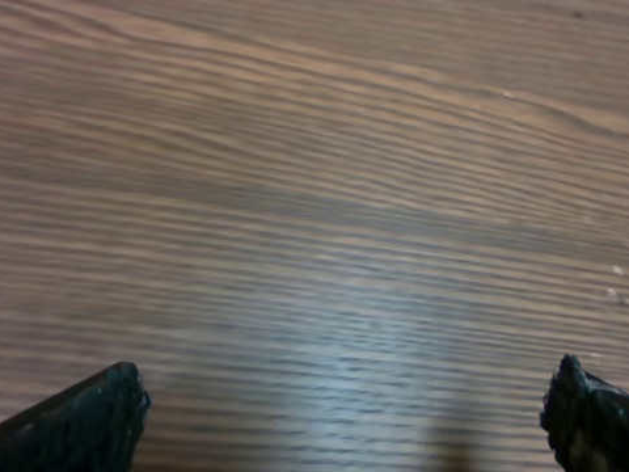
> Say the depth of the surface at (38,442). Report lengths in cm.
6.9 cm.
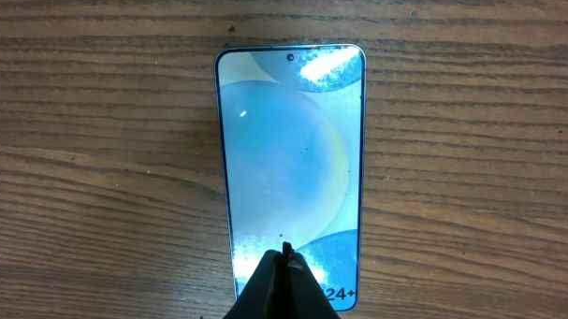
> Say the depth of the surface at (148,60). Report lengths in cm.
15.3 cm.
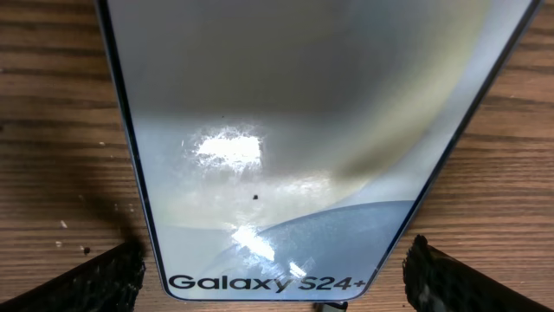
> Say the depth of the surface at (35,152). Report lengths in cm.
6.8 cm.
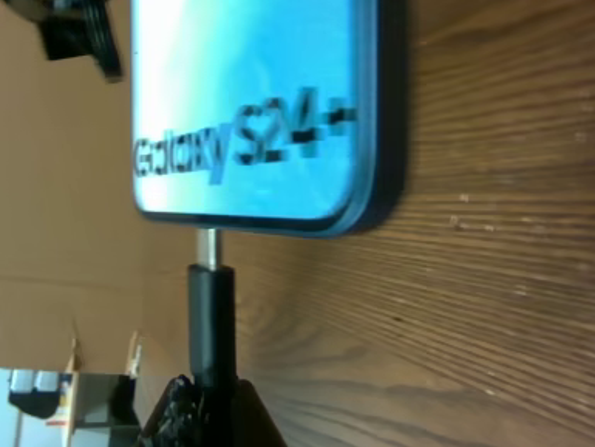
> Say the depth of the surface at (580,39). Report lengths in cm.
18.8 cm.
